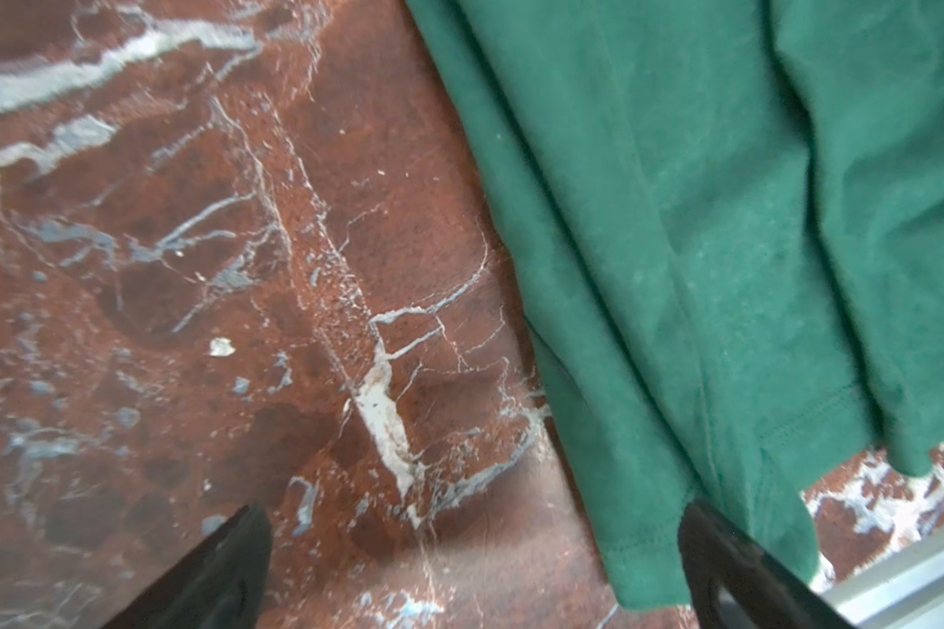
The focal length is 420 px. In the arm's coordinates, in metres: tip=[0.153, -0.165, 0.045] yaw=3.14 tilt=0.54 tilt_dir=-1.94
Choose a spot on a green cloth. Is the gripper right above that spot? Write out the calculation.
Green cloth: pixel (768, 113)
Spot straight below the gripper: (446, 466)
Error right in the picture ≈ 0.121 m
Error up in the picture ≈ 0.114 m
Picture right, in the arm's axes = (cos(yaw), sin(yaw)) = (cos(3.14), sin(3.14)) = (-1.000, 0.002)
Picture up, in the arm's axes = (-sin(yaw), cos(yaw)) = (-0.002, -1.000)
Move = error right × picture right + error up × picture up = 0.121 × (-1.000, 0.002) + 0.114 × (-0.002, -1.000) = (-0.121, -0.114) m
New position = tip + move = (0.153, -0.165) + (-0.121, -0.114) = (0.032, -0.279) m
Distance to move = √((-0.121)² + (-0.114)²) = 0.166 m
Lined up (within 0.02 m)? 0.166 ≥ 0.02, so no
